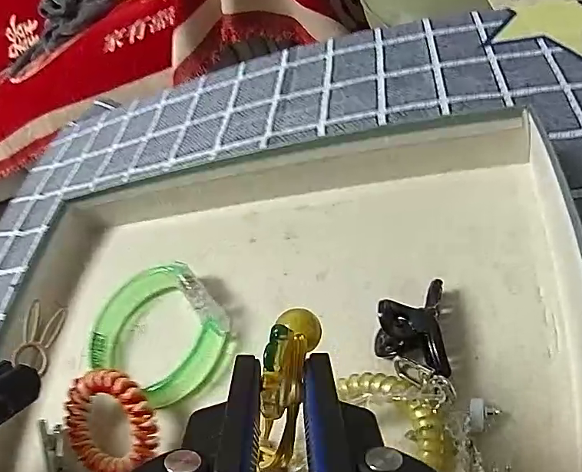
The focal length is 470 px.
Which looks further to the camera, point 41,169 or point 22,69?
point 22,69

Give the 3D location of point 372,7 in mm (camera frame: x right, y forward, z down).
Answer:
(112, 581, -310)

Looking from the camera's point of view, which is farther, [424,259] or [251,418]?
[424,259]

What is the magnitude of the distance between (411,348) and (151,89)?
958 millimetres

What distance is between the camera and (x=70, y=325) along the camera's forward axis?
0.863 ft

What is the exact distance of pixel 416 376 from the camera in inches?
6.32

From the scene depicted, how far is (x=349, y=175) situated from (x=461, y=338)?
0.105 metres

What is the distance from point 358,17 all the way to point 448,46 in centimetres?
66.5

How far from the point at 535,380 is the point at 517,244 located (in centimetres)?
6.4

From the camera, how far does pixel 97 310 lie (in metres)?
0.262

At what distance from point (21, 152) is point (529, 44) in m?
1.317

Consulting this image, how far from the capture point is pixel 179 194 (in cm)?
27.7

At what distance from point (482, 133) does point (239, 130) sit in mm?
178

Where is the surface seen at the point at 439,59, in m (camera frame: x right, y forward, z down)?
(0.103, 0.300, -0.122)

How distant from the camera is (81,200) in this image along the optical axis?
29.4 cm

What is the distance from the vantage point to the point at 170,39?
3.001 feet

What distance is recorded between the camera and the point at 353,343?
7.55 inches

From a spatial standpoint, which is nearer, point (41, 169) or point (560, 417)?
point (560, 417)

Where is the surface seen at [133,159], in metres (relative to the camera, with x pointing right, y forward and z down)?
(-0.128, 0.367, -0.063)

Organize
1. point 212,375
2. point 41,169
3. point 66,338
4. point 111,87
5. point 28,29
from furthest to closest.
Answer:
point 28,29, point 111,87, point 41,169, point 66,338, point 212,375

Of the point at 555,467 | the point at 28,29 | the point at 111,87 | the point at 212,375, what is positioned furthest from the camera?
the point at 28,29

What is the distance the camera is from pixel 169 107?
39.8 cm

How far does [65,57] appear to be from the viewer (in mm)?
1046
